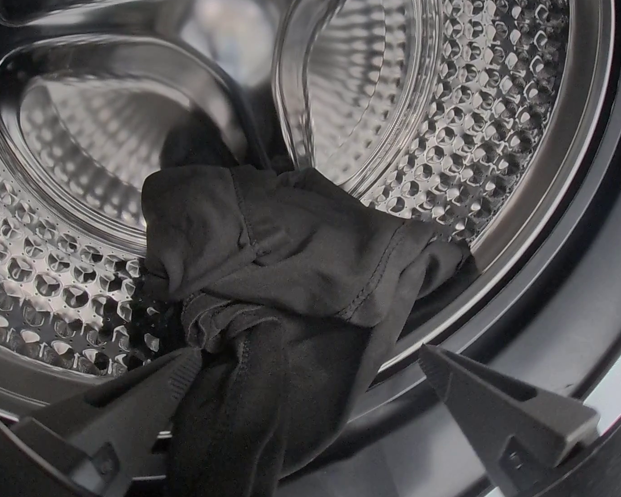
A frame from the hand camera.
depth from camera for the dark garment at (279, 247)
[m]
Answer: 0.128 m from the camera.
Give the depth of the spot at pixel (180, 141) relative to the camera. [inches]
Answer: Estimated at 7.5 in.
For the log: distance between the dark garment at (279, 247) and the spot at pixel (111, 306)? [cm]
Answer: Just about 17.2 cm.
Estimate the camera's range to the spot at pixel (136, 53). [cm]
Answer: 11.8 cm, roughly.
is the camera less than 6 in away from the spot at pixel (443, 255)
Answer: yes
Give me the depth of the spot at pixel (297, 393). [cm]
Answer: 9.3 cm or so.
